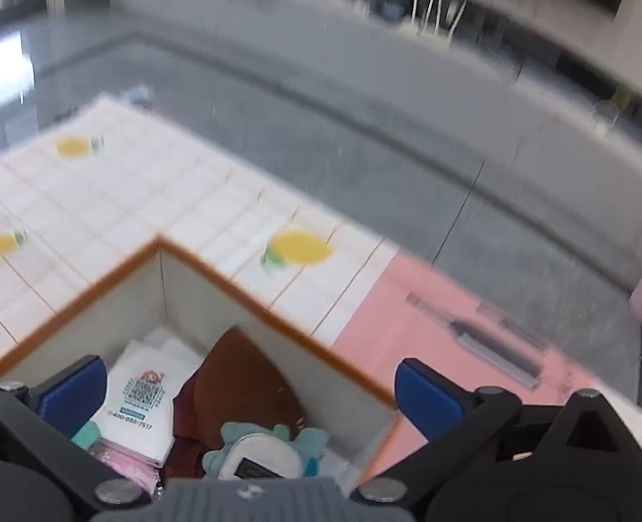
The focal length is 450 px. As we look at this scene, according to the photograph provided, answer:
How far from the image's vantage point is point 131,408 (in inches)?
11.45

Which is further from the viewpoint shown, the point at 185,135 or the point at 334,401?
the point at 185,135

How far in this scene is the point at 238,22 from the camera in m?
1.641

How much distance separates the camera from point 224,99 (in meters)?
1.408

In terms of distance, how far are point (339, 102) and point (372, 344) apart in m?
1.286

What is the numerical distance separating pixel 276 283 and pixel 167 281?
0.131 meters

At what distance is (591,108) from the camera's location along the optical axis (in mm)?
1389

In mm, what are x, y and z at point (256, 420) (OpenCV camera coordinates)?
(-43, 112, 298)

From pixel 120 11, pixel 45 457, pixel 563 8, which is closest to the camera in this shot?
pixel 45 457

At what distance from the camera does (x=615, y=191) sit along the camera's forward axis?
1276mm

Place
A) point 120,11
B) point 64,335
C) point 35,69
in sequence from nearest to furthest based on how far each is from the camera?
point 64,335 < point 35,69 < point 120,11

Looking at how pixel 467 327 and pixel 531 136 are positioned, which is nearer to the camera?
pixel 467 327

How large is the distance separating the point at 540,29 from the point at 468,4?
278 millimetres

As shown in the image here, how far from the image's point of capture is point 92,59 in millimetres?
1491

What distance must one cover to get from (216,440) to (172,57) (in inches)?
65.11

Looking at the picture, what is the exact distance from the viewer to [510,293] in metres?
1.094

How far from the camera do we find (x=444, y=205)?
1264mm

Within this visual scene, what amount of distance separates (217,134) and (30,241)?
94.6 centimetres

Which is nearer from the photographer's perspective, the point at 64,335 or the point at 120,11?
the point at 64,335

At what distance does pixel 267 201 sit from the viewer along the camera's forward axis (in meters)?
0.504

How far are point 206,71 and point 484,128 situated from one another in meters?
1.014

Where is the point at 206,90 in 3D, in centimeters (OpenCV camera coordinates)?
(-38.0, -58.9, 143.3)

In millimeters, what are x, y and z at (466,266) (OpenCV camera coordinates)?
(376, 15, 1119)
